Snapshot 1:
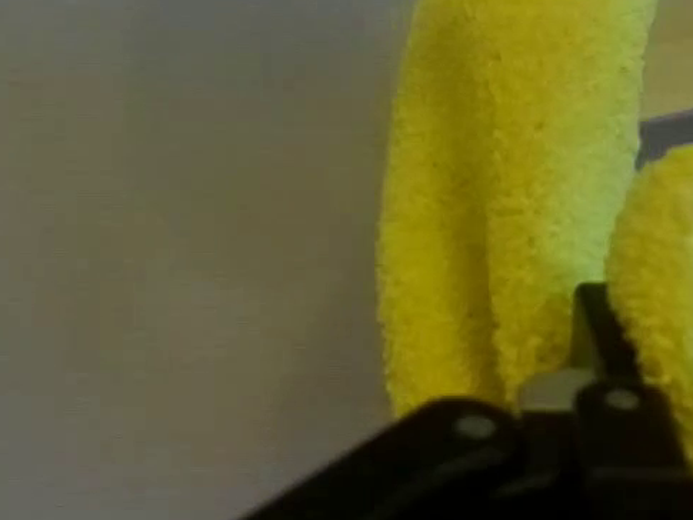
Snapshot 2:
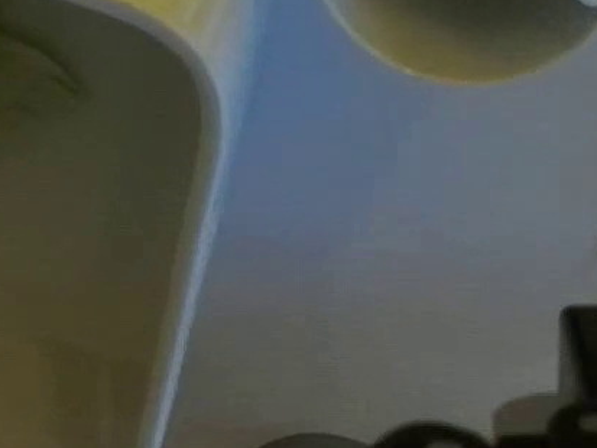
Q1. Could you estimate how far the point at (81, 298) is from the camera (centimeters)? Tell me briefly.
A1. Around 50.1 centimeters.

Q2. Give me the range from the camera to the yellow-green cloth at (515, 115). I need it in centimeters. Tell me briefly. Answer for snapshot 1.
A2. That's 16.2 centimeters.

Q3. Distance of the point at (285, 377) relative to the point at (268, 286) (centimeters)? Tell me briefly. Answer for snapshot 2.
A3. My estimate is 6.0 centimeters.

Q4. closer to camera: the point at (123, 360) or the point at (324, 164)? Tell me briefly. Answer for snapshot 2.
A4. Should be the point at (324, 164).

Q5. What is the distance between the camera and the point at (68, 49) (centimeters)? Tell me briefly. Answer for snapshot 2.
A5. Its depth is about 42.2 centimeters.

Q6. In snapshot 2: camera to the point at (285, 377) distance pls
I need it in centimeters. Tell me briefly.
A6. Roughly 52.1 centimeters from the viewpoint.

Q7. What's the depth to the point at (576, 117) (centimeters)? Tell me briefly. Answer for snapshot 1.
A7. Close to 16.0 centimeters.

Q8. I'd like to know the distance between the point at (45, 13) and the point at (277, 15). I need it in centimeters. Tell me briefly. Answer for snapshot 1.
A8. It's about 16.7 centimeters.

